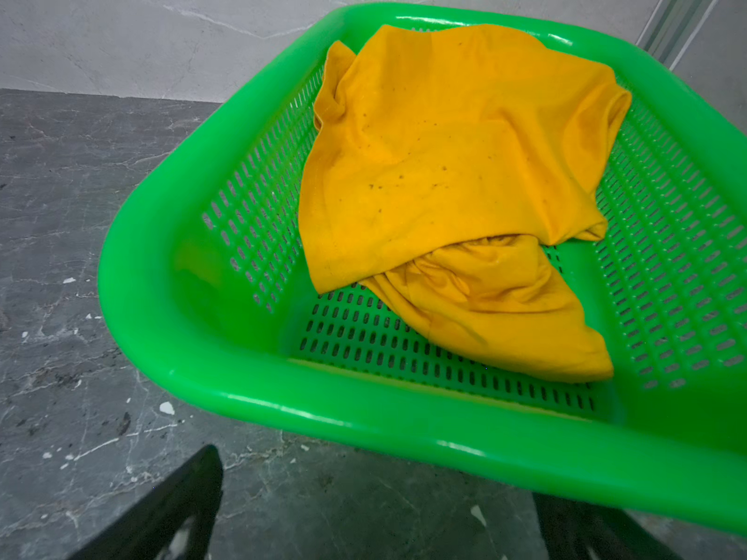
> the move, not forward, that aims the claw at the green basket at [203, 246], in inches? Tell me briefly.
You'd go 2.7 in left and 1.8 in up.
> If I'm looking through this camera, how far away is the green basket, in inches? Tell me briefly.
The camera is 4.6 in from the green basket.
